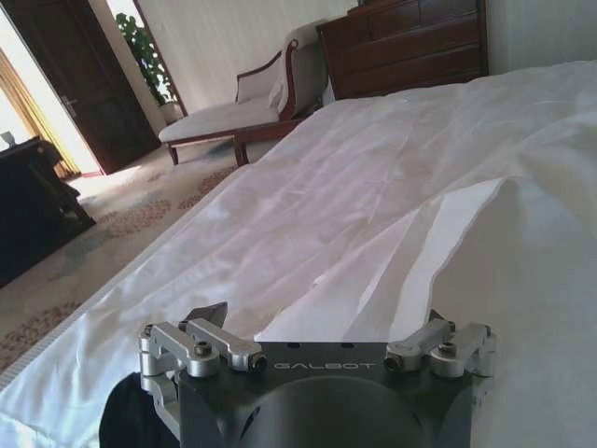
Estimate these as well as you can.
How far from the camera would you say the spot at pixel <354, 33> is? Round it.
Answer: 2.8 m
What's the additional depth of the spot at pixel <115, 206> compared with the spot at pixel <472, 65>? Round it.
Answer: 0.9 m
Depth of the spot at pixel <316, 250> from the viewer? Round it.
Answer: 0.7 m
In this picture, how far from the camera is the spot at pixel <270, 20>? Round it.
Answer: 3.4 m
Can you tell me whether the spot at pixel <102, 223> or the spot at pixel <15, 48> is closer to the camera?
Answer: The spot at pixel <102, 223>
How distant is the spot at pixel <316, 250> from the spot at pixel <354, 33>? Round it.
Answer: 2.6 m
